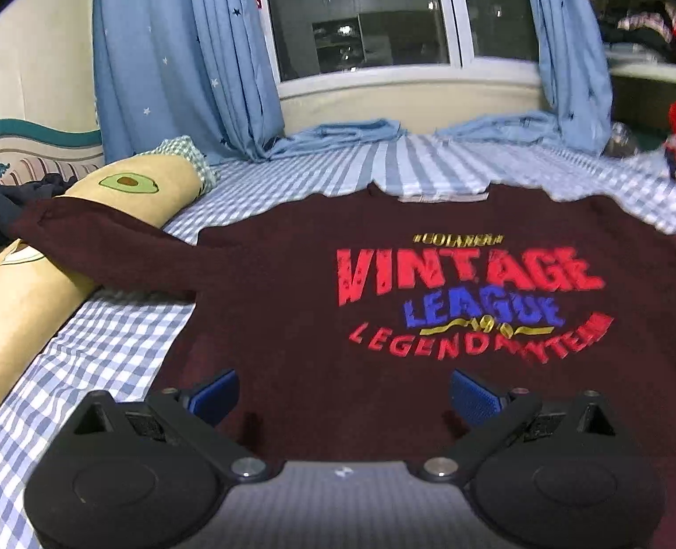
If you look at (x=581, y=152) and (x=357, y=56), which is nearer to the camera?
(x=581, y=152)

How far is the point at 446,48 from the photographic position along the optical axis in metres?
1.18

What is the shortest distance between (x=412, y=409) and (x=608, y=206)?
435mm

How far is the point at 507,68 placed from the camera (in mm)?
1098

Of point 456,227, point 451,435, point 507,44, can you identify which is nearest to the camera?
point 451,435

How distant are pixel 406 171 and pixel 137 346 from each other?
654 mm

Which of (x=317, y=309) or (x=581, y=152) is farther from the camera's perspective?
(x=581, y=152)

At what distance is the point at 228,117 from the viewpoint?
1164 millimetres

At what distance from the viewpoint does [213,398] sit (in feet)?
0.35

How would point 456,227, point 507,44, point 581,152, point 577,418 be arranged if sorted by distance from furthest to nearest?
point 507,44 > point 581,152 > point 456,227 > point 577,418

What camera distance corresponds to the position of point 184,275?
36.5cm

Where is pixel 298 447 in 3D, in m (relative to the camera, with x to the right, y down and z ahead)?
(-0.025, 0.107, 0.183)

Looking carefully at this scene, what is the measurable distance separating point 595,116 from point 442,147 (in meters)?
0.65

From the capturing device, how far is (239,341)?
26.9cm

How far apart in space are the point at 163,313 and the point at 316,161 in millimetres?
778

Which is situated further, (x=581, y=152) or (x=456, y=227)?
(x=581, y=152)

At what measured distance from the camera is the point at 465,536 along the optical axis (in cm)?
3.8

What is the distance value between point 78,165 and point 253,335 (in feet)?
4.99

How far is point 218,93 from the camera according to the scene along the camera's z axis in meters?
1.11

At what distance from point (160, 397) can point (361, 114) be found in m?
1.40

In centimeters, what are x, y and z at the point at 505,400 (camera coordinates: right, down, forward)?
(5.4, 4.0, 9.0)

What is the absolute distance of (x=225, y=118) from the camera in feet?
3.86

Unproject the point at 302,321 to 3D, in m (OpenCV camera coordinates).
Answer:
(-0.032, 0.042, 0.294)
